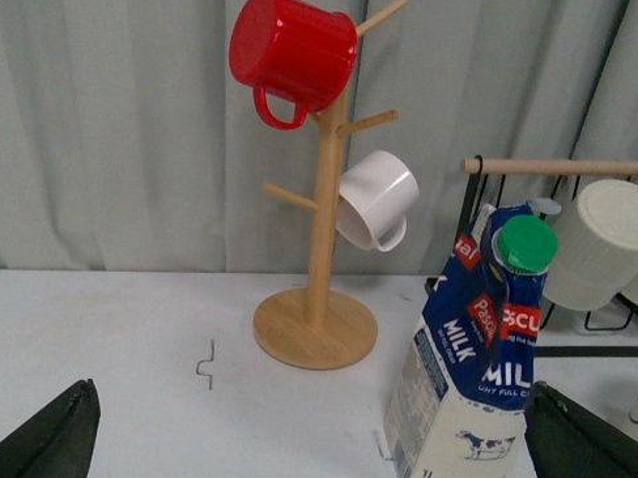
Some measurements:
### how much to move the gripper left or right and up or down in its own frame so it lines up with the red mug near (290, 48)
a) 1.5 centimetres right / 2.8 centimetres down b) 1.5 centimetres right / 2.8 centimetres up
b

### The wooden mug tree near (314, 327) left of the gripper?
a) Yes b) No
b

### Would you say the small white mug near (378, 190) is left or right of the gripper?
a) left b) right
b

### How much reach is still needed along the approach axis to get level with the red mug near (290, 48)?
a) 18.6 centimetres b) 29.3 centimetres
b

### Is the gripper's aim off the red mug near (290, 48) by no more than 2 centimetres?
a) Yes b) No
b

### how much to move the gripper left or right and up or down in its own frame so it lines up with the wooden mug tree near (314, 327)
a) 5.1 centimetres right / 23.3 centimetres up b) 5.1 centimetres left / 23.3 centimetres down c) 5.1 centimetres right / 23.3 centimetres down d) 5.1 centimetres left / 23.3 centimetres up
c

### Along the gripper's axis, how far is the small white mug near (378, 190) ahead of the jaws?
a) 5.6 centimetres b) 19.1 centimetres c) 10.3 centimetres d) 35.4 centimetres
d

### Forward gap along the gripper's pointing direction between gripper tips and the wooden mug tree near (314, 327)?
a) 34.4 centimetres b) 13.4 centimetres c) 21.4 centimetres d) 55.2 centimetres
a

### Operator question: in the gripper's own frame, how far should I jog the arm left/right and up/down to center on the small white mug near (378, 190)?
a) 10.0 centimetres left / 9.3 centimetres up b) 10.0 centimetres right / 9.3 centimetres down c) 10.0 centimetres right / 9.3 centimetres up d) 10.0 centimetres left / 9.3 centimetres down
b

